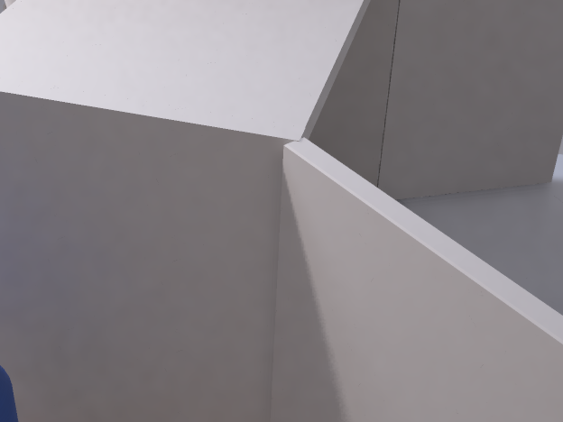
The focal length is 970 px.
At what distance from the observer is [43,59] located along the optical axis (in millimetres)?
573

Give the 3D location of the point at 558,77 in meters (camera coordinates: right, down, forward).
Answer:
(0.284, -0.138, 0.995)

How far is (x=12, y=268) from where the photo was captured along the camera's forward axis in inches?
24.25

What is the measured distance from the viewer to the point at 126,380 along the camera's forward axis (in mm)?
650

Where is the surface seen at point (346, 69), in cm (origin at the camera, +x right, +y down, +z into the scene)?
(6.4, -13.8, 94.5)

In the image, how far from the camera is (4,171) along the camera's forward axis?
572 millimetres

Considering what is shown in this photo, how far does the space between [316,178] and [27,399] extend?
0.31m

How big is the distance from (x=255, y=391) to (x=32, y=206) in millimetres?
184

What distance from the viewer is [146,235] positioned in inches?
22.55

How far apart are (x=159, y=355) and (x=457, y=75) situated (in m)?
0.48

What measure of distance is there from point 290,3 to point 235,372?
0.25m

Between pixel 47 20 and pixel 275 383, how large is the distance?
27.2 cm

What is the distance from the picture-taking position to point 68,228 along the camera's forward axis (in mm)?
585

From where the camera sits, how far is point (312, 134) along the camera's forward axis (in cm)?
99.6

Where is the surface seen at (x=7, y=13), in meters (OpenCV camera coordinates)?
(-0.176, -0.126, 0.623)

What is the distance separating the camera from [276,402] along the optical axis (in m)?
0.61

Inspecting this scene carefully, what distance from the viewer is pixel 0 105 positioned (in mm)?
545
